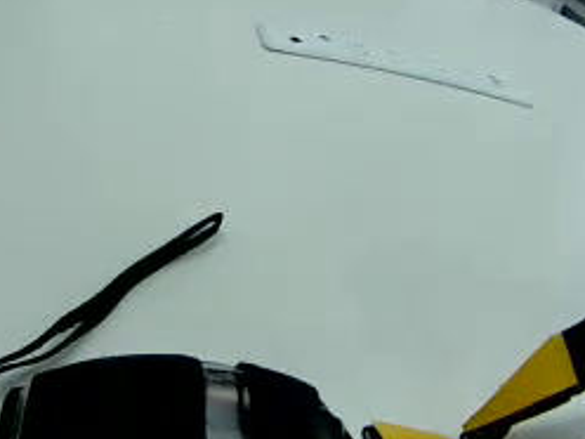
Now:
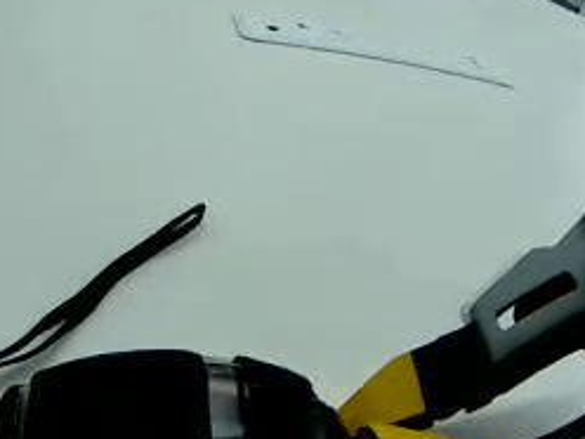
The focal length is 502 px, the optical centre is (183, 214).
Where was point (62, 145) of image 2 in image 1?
[83, 148]
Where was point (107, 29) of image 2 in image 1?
[131, 34]
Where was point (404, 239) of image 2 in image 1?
[420, 255]
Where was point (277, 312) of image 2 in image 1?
[291, 323]
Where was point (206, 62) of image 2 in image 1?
[229, 71]
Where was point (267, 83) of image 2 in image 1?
[289, 94]
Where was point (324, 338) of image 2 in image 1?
[337, 351]
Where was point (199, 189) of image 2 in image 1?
[215, 194]
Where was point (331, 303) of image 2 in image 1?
[345, 316]
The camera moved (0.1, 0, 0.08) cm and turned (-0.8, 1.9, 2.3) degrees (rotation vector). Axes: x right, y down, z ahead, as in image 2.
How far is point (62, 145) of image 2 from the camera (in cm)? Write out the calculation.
In image 1: (83, 148)
Lens distortion: small
Without the rotation = (83, 148) rotated by (0.8, -1.9, -2.3) degrees = (63, 145)
Parallax in x = 63 − 62 = 1 px, too small to triangulate
Estimated depth ≈ 27.1 cm
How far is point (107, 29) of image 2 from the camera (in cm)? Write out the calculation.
In image 1: (131, 34)
Lens distortion: too large to triangulate
Estimated depth ≈ 38.0 cm
